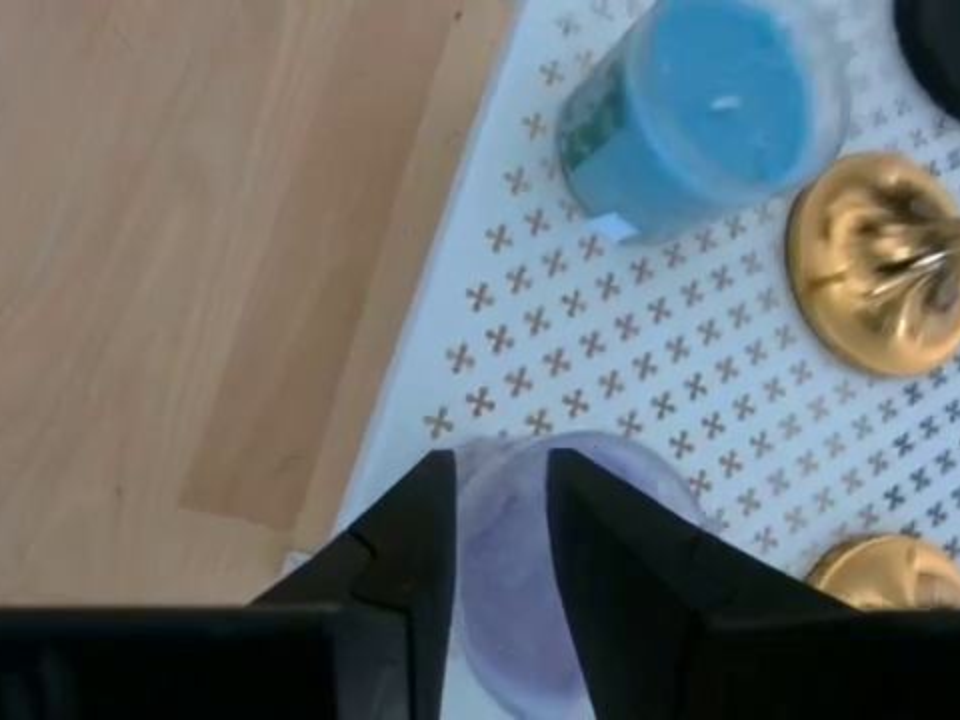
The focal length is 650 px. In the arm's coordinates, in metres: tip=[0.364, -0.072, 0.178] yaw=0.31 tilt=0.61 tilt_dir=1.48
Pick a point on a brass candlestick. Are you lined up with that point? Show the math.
Brass candlestick: pixel (885, 249)
Where the gripper would land, going straight down: (350, 484)
Offset right in the image ≈ 0.122 m
Offset up in the image ≈ 0.063 m
Image right, in the arm's axes = (cos(yaw), sin(yaw)) = (cos(0.31), sin(0.31)) = (0.952, 0.305)
Image up, in the arm's axes = (-sin(yaw), cos(yaw)) = (-0.305, 0.952)
Move = offset right × image right + offset up × image up = 0.122 × (0.952, 0.305) + 0.063 × (-0.305, 0.952) = (0.097, 0.097) m
Target = tip + move = (0.364, -0.072) + (0.097, 0.097) = (0.461, 0.025) m
Distance to move = √(0.097² + 0.097²) = 0.137 m
Lined up (within 0.02 m)? 0.137 ≥ 0.02, so no
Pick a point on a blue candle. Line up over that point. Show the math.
Blue candle: pixel (703, 121)
Where the gripper would land, going straight down: (350, 484)
Offset right in the image ≈ 0.047 m
Offset up in the image ≈ 0.074 m
Image right, in the arm's axes = (cos(yaw), sin(yaw)) = (cos(0.31), sin(0.31)) = (0.952, 0.305)
Image up, in the arm's axes = (-sin(yaw), cos(yaw)) = (-0.305, 0.952)
Move = offset right × image right + offset up × image up = 0.047 × (0.952, 0.305) + 0.074 × (-0.305, 0.952) = (0.022, 0.085) m
Target = tip + move = (0.364, -0.072) + (0.022, 0.085) = (0.386, 0.013) m
Distance to move = √(0.022² + 0.085²) = 0.088 m
Lined up already (within 0.02 m)? 0.088 ≥ 0.02, so no
